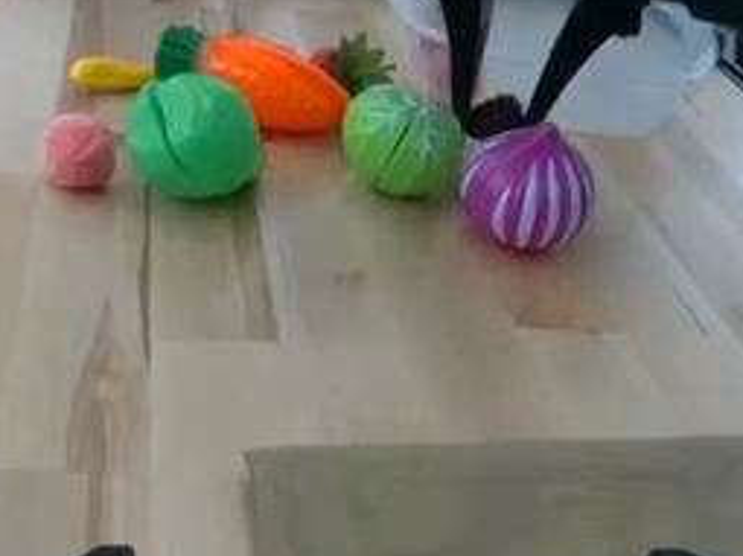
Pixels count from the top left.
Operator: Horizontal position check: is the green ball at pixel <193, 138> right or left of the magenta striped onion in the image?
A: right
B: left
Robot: B
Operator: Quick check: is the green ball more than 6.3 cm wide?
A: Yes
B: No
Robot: B
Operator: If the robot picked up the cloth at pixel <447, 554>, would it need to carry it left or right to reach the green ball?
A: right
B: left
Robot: B
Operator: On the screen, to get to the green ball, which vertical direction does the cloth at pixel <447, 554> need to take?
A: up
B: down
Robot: A
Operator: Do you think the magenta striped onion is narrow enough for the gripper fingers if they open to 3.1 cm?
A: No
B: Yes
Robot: A
